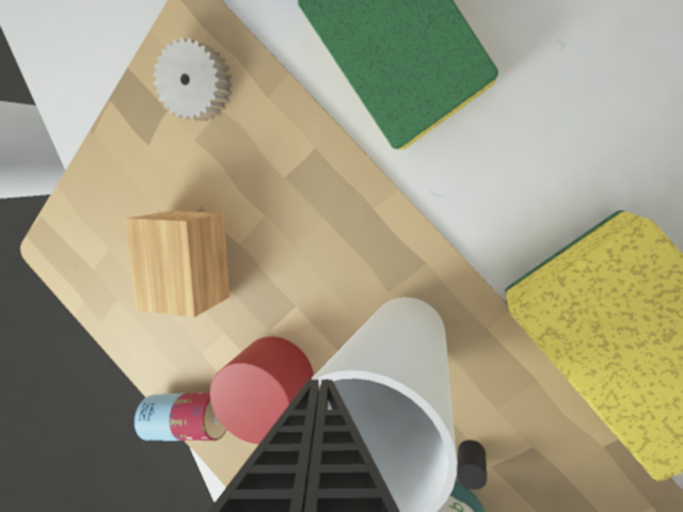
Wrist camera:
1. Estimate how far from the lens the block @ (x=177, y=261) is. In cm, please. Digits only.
24.8
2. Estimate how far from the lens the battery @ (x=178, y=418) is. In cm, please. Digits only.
28.8
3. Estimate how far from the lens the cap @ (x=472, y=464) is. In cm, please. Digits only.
23.9
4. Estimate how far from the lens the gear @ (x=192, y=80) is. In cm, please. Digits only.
24.5
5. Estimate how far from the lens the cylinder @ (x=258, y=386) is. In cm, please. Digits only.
24.9
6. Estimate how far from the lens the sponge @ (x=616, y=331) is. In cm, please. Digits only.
18.8
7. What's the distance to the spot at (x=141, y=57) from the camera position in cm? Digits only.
26.9
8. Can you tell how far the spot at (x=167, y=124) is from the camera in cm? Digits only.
27.4
